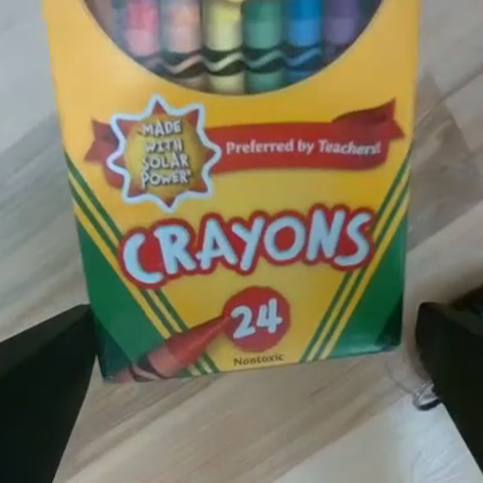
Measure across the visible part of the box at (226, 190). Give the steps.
Actual span ≈ 6.9 cm
Opposite edges: (71, 190), (407, 190)
Span in the image = 407 - 71 = 336 px
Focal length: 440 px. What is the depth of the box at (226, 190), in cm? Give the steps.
Depth = focal length * actual span / span in the image = 440 * 6.9 / 336 = 9.0 cm
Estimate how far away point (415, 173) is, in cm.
12.2
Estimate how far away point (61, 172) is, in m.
0.112
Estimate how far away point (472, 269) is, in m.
0.132
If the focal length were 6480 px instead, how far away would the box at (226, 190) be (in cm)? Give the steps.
Depth = focal length * actual span / span in the image = 6480 * 6.9 / 336 = 133.1 cm
